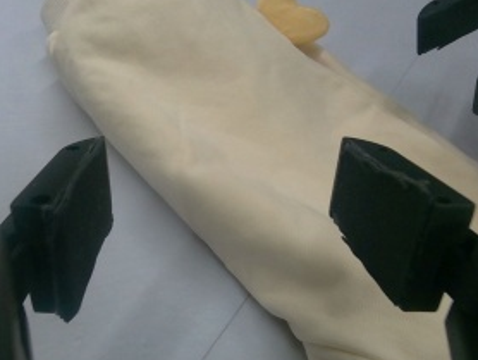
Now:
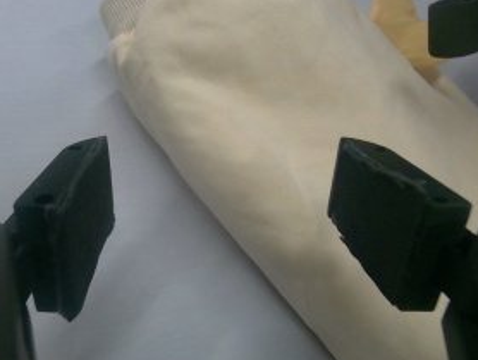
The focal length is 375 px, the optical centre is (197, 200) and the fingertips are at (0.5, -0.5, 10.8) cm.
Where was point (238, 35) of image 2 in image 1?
[134, 25]
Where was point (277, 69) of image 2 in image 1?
[168, 48]
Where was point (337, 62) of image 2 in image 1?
[214, 42]
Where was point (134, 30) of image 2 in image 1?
[60, 26]
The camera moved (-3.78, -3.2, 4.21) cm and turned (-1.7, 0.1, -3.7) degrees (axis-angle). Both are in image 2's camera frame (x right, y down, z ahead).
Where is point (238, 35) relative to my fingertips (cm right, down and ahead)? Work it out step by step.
Match in image 1: (134, 25)
Lens distortion: small
With the camera's turn undone = (134, 25) rotated by (1.7, -0.1, 3.7) degrees = (144, 7)
Disparity in x = 144 − 238 = -94 px
Pixels from centre = 144 − 197 = -53 px
Depth = (focal length × move right − pixels from centre × move ahead) ÷ disparity = (375 × (-3.78) − (-53) × 4.21) ÷ (-94) = (-1417.5 − (-223.13)) ÷ (-94) = -1194.37 ÷ (-94) = 12.7 cm
Right of the camera = (x − centre x) × depth ÷ focal length = (238 − 197) × 12.7 ÷ 375 = 1.4 cm
Down from the camera = (y − centre y) × depth ÷ focal length = (35 − 200) × 12.7 ÷ 375 = -5.6 cm
From the fingertips = (right, down, depth) − fingertips = (1.4, -5.6, 12.7) − (0.5, -0.5, 10.8) = (0.9, -5.1, 1.9) cm
Would closing now pinch that exact spot? no
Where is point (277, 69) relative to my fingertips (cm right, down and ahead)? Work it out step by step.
Match in image 1: (168, 48)
Lens distortion: small
With the camera's turn undone = (168, 48) rotated by (1.7, -0.1, 3.7) degrees = (177, 33)
Disparity in x = 177 − 277 = -100 px
Pixels from centre = 177 − 197 = -20 px
Depth = (focal length × move right − pixels from centre × move ahead) ÷ disparity = (375 × (-3.78) − (-20) × 4.21) ÷ (-100) = (-1417.5 − (-84.2)) ÷ (-100) = -1333.3 ÷ (-100) = 13.3 cm
Right of the camera = (x − centre x) × depth ÷ focal length = (277 − 197) × 13.3 ÷ 375 = 2.8 cm
Down from the camera = (y − centre y) × depth ÷ focal length = (69 − 200) × 13.3 ÷ 375 = -4.6 cm
From the fingertips = (right, down, depth) − fingertips = (2.8, -4.6, 13.3) − (0.5, -0.5, 10.8) = (2.3, -4.1, 2.5) cm
Would closing now pinch that exact spot? no
